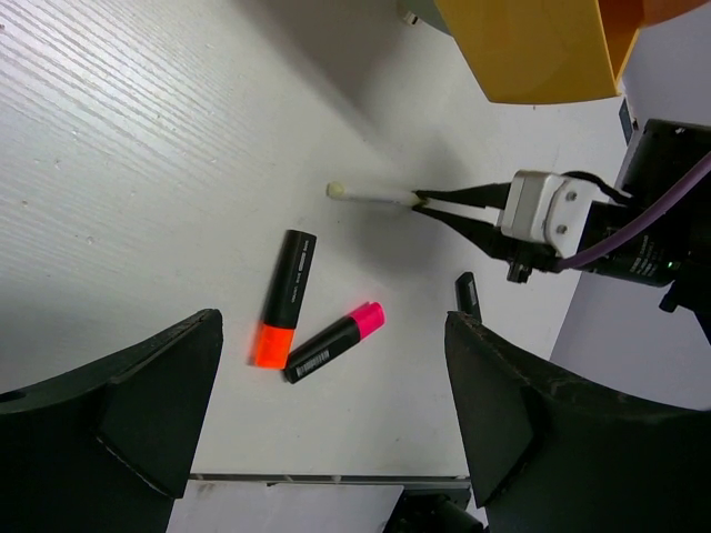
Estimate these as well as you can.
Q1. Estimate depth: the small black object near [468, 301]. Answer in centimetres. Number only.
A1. 51.4

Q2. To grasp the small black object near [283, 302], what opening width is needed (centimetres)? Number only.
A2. 2.5

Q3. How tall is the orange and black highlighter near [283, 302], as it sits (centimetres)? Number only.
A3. 1.6

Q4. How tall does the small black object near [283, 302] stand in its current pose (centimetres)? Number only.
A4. 1.6

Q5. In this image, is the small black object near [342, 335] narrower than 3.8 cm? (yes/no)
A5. Yes

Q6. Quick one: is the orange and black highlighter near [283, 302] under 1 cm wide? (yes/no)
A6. No

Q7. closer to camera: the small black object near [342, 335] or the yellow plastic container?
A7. yellow plastic container

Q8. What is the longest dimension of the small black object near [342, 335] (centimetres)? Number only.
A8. 7.7

